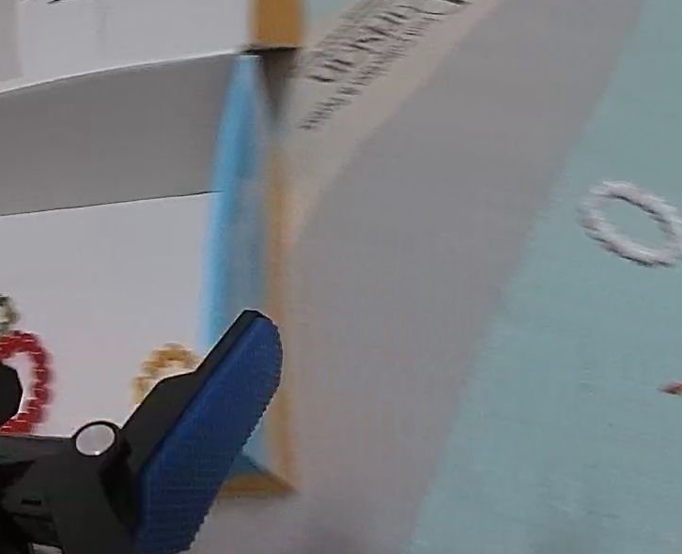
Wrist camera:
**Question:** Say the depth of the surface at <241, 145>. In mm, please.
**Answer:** 304mm

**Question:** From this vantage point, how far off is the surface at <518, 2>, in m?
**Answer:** 0.550m

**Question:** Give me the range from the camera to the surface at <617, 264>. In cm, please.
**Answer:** 34.5cm

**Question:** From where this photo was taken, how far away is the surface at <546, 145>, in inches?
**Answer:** 16.5in

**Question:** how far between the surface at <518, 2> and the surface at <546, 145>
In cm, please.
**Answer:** 23.6cm

